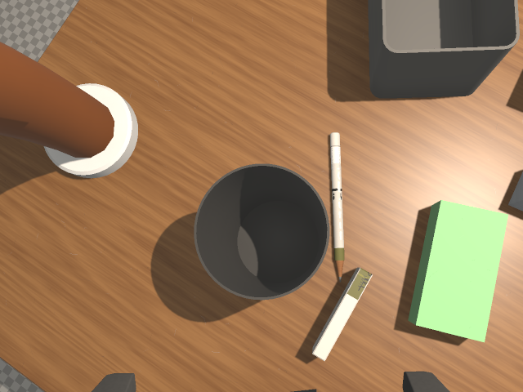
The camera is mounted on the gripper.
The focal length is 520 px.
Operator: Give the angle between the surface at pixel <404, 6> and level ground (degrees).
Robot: 0
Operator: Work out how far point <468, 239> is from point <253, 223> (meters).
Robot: 0.18
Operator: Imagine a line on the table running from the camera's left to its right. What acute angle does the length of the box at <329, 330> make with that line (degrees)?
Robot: 60
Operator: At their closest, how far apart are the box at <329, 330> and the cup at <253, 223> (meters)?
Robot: 0.03
